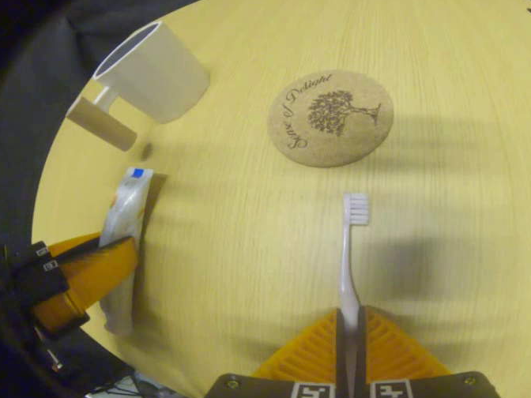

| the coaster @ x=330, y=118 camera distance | 17.2 cm |
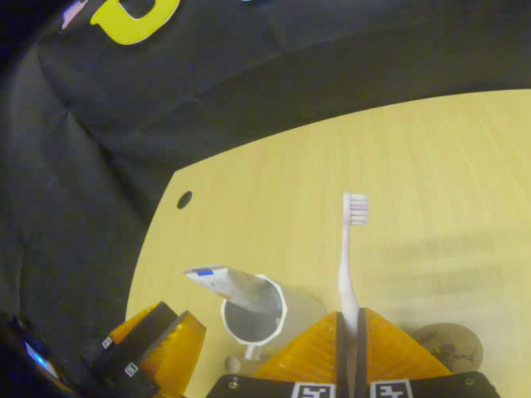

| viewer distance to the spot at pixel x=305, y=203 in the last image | 42.6 cm |
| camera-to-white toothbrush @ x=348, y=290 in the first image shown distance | 13.7 cm |
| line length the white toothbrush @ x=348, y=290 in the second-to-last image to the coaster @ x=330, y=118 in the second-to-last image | 13.6 cm |
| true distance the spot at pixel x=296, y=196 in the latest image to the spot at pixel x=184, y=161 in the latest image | 56.6 cm |
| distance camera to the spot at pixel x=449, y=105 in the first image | 14.0 cm |
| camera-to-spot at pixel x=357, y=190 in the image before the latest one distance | 15.3 cm |
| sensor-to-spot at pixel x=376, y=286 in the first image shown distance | 13.3 cm |
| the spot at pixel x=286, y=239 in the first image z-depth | 16.4 cm |
